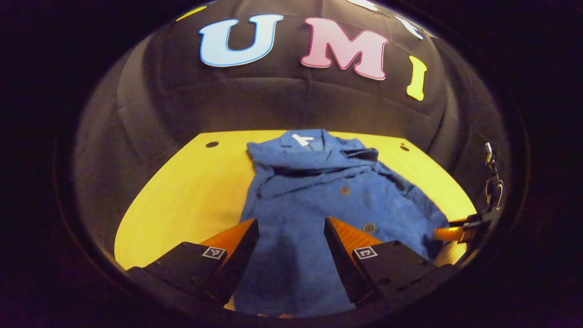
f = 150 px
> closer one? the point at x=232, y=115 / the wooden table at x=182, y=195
the wooden table at x=182, y=195
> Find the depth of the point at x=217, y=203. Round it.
0.24 m
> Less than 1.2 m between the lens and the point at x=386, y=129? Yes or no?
yes
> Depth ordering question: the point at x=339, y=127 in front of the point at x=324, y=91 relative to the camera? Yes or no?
no
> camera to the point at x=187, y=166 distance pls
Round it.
0.33 m
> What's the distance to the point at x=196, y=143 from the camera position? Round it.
0.46 m
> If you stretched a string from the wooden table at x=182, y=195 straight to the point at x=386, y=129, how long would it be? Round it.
0.78 m
